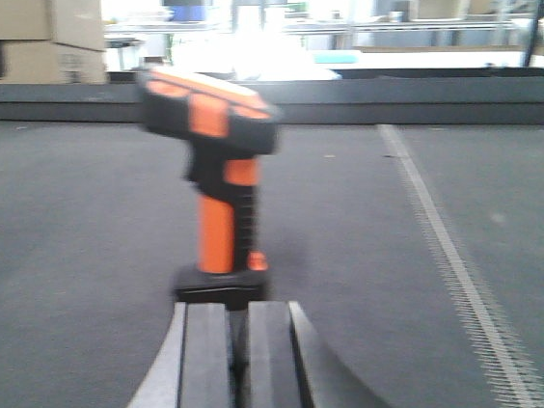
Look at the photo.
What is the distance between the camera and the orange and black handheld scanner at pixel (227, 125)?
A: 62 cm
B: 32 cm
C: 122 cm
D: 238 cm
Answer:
B
